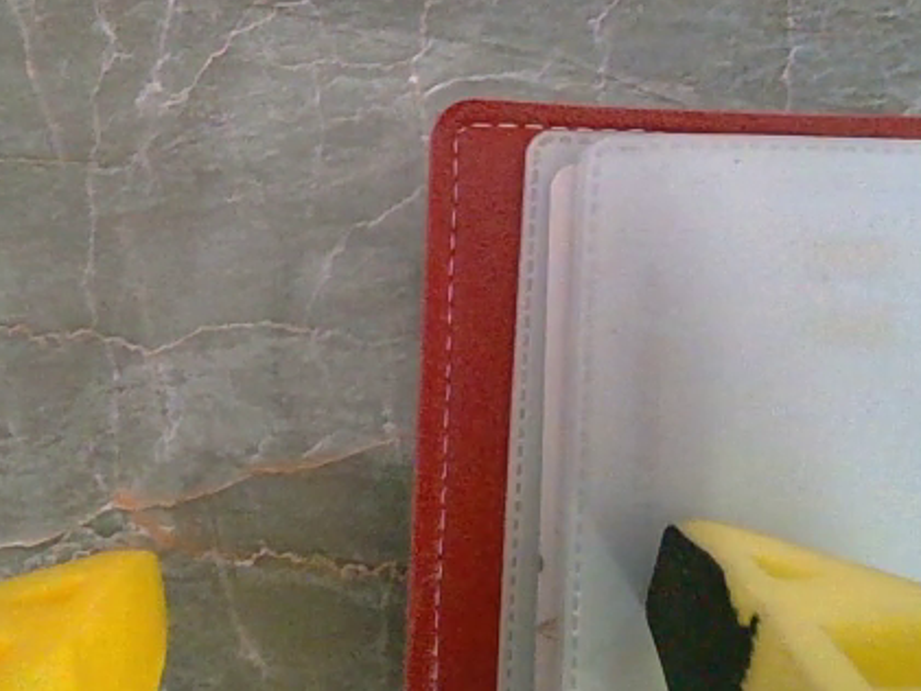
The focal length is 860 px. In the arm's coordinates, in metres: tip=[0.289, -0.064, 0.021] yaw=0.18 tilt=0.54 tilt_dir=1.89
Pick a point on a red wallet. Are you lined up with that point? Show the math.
Red wallet: pixel (482, 138)
Where the gripper would land: (421, 542)
Offset right in the picture ≈ 0.009 m
Offset up in the picture ≈ 0.049 m
Picture right, in the arm's axes = (cos(yaw), sin(yaw)) = (cos(0.18), sin(0.18)) = (0.984, 0.179)
Picture up, in the arm's axes = (-sin(yaw), cos(yaw)) = (-0.179, 0.984)
Move = offset right · picture right + offset up · picture up = 0.009 · (0.984, 0.179) + 0.049 · (-0.179, 0.984) = (0.000, 0.050) m
New position = tip + move = (0.289, -0.064) + (0.000, 0.050) = (0.289, -0.014) m
Distance to move = √(0.000² + 0.050²) = 0.050 m
Lined up (within 0.02 m)? 0.050 ≥ 0.02, so no
